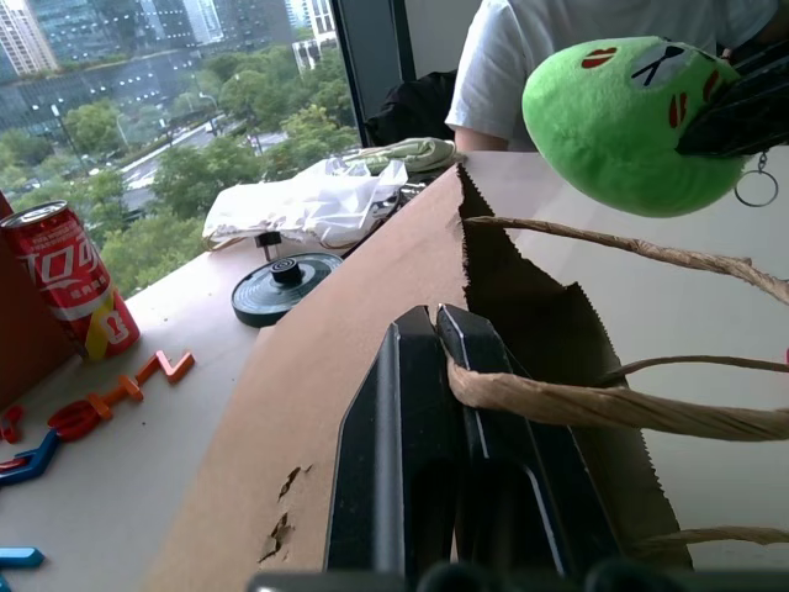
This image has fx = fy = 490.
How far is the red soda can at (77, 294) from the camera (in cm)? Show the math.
True span ≈ 14.6 cm
Edge pixels: (30, 208), (112, 356)
Span in the image = √((112 − 30)² + (356 − 208)²) = 169 px
Depth = focal length × true span ÷ span in the image = 490 × 14.6 ÷ 169 = 42.3 cm
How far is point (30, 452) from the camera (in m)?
0.348
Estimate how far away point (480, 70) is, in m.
0.811
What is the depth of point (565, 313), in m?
0.210
